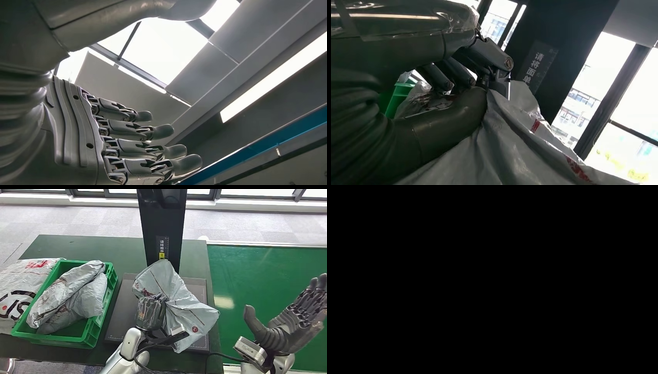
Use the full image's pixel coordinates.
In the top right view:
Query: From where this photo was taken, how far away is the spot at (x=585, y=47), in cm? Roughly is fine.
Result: It's 28 cm away.
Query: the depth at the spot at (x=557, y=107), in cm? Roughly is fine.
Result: 29 cm.
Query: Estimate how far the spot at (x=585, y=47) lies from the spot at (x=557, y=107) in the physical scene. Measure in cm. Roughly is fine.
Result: It comes to 11 cm.
